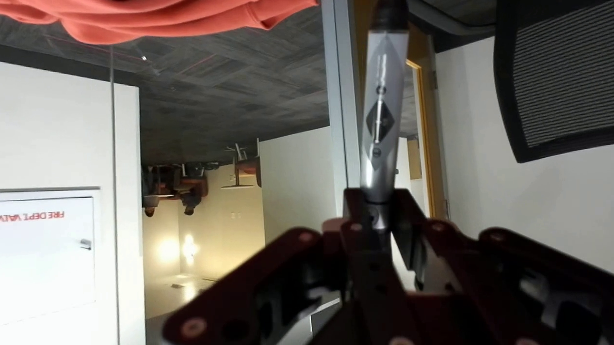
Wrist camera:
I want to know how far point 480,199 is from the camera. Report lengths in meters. 2.198m
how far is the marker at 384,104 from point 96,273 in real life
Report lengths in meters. 2.692m
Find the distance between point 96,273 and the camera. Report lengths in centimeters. 233.6cm
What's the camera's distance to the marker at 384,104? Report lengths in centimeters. 14.4cm
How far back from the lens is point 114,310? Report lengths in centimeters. 240.3cm
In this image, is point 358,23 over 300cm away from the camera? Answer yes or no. No
